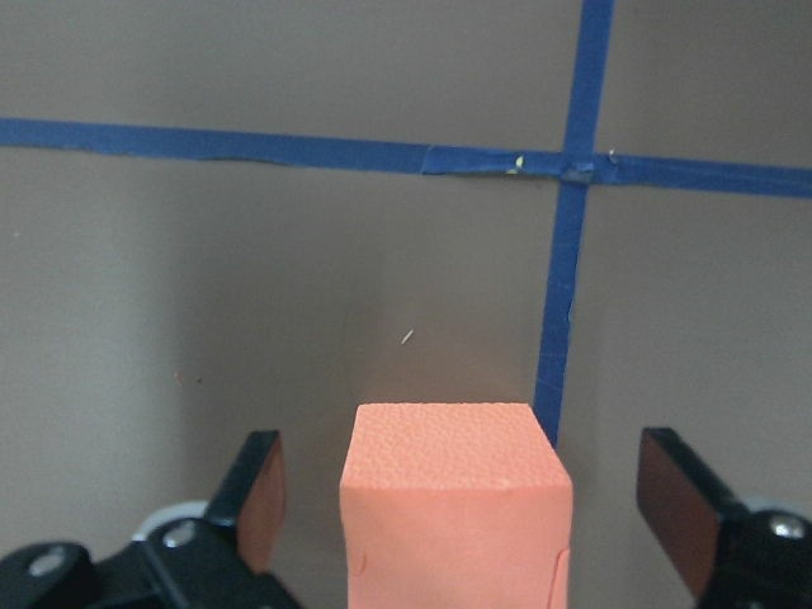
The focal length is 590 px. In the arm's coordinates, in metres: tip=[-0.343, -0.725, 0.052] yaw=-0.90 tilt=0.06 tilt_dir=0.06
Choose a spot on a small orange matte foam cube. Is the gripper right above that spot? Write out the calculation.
Small orange matte foam cube: pixel (458, 489)
Spot straight below the gripper: (447, 391)
Gap right in the image ~ -0.001 m
Gap up in the image ~ -0.007 m
Image right, in the arm's axes = (cos(yaw), sin(yaw)) = (cos(-0.90), sin(-0.90)) = (0.622, -0.783)
Image up, in the arm's axes = (-sin(yaw), cos(yaw)) = (0.783, 0.622)
Move = gap right * image right + gap up * image up = -0.001 * (0.622, -0.783) + (-0.007) * (0.783, 0.622) = (-0.006, -0.004) m
Target = tip + move = (-0.343, -0.725) + (-0.006, -0.004) = (-0.349, -0.729) m
Distance to move = sqrt((-0.006)**2 + (-0.004)**2) = 0.007 m
Lined up (within 0.02 m)? 0.007 < 0.02, so yes
